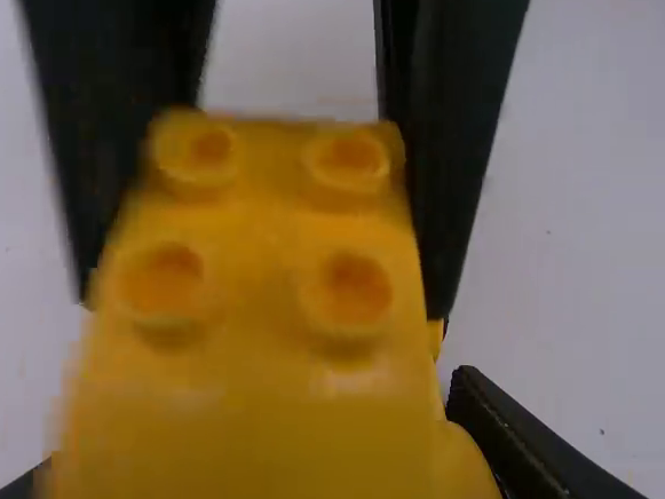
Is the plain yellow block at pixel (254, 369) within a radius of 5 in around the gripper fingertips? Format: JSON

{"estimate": true}

